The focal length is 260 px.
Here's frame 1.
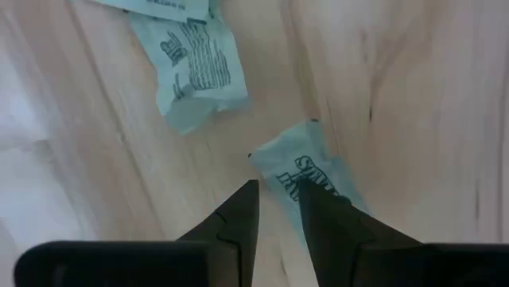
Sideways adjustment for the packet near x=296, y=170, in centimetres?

0.8cm to the right.

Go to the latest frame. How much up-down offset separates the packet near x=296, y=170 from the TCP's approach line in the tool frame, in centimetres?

0.6cm up.

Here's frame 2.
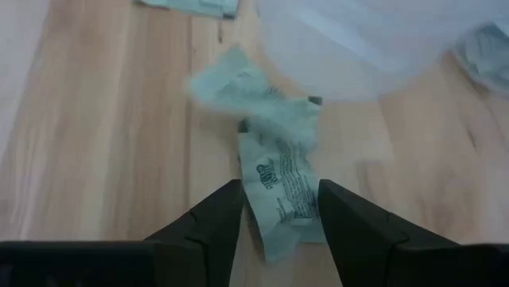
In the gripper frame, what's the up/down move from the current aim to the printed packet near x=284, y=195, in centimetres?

0.3cm down.

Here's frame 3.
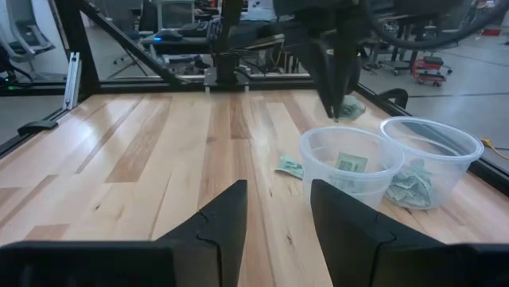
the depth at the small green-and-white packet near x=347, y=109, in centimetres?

24.5cm.

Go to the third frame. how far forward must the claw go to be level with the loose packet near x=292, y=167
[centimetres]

26.3cm.

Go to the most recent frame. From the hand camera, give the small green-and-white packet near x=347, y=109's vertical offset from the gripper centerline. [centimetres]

0.1cm up.

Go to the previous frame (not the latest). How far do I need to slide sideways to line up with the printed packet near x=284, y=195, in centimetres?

0.2cm to the right.

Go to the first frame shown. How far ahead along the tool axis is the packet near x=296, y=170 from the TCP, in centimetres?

0.7cm.

